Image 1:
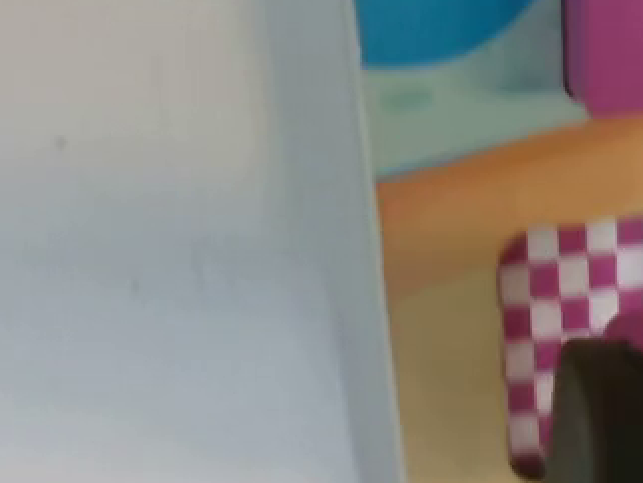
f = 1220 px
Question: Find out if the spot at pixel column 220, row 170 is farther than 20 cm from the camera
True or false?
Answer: false

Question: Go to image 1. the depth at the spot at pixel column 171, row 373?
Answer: Approximately 15.0 cm.

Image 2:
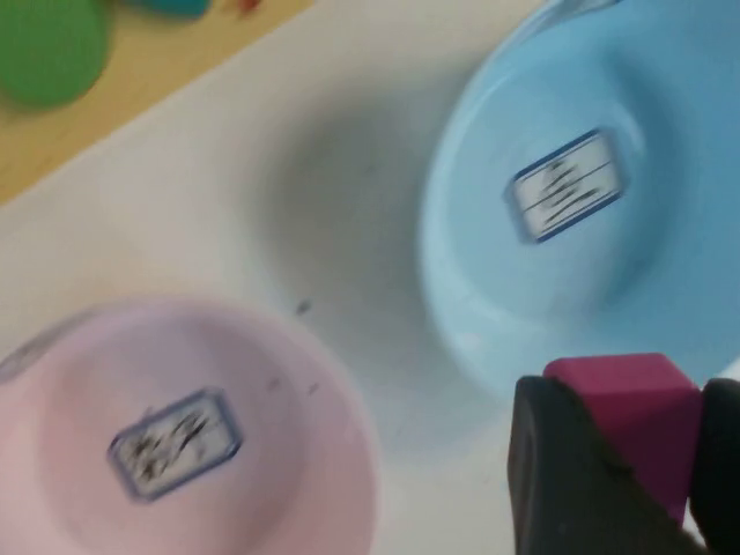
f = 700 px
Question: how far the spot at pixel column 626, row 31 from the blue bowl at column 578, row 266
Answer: Best guess: 7.9 cm.

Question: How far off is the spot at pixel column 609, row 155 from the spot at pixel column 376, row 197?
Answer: My estimate is 8.4 cm.

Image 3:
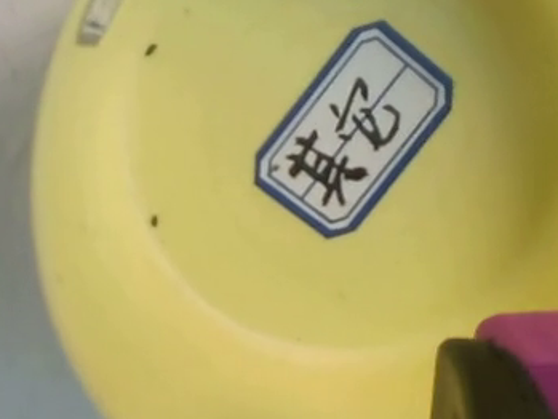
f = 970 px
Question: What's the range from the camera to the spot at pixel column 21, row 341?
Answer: I'd say 18.5 cm.

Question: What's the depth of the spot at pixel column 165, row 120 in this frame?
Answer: The camera is 17.6 cm from the spot at pixel column 165, row 120.

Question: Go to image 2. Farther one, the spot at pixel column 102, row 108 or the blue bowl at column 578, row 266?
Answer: I'd go with the blue bowl at column 578, row 266.

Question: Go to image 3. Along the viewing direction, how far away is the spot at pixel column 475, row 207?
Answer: 19.4 cm, roughly.

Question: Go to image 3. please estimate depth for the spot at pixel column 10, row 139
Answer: 17.7 cm or so.

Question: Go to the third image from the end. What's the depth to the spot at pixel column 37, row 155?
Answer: I'd say 13.6 cm.

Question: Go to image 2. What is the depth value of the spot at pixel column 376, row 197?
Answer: Close to 23.2 cm.

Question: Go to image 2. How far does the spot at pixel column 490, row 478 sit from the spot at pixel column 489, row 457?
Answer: Approximately 0.8 cm.

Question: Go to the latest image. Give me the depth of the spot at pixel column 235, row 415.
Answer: About 17.4 cm from the camera.

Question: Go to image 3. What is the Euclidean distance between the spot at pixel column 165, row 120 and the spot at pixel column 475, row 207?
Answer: Roughly 6.4 cm.

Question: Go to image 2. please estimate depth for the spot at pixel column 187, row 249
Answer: Its depth is about 22.7 cm.

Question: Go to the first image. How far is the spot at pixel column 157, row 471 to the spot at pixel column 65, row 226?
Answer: It's about 3.6 cm.

